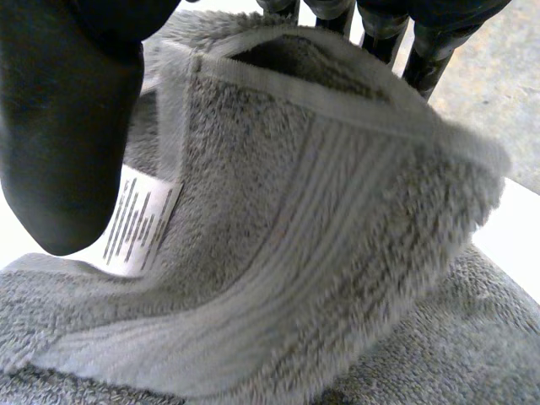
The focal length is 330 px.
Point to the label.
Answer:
[139, 224]

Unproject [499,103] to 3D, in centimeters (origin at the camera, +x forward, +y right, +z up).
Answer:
(60.3, 42.5, 17.7)

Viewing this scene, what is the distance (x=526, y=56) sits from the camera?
0.564m

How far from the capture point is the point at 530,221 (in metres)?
0.445

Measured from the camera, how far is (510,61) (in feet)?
1.916

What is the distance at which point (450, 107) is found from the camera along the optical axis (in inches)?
26.67

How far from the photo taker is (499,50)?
0.595 metres

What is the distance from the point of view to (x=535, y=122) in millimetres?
560

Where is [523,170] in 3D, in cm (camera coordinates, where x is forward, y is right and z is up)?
(57.9, 45.1, 5.1)

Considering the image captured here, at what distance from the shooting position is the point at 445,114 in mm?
684

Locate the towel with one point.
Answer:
(321,253)

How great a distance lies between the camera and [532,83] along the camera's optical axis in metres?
0.560
